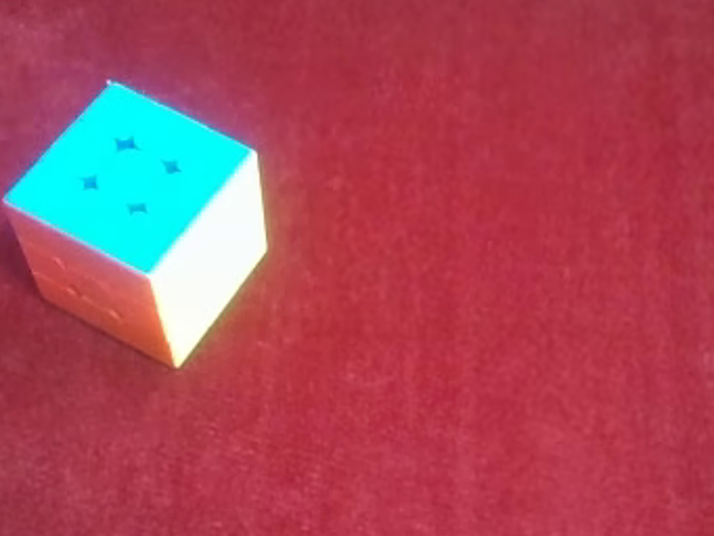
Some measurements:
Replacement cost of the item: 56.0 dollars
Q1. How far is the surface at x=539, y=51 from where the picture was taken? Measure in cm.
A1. 49.4 cm

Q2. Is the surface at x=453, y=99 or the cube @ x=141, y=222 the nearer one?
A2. the cube @ x=141, y=222

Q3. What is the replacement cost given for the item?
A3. 56.0 dollars

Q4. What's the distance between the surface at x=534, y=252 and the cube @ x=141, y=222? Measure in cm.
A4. 14.0 cm

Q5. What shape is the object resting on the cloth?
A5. It is shaped like a cube.

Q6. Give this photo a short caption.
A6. Solved puzzle cube on red fabric

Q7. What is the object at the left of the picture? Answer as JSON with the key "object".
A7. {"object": "puzzle cube"}

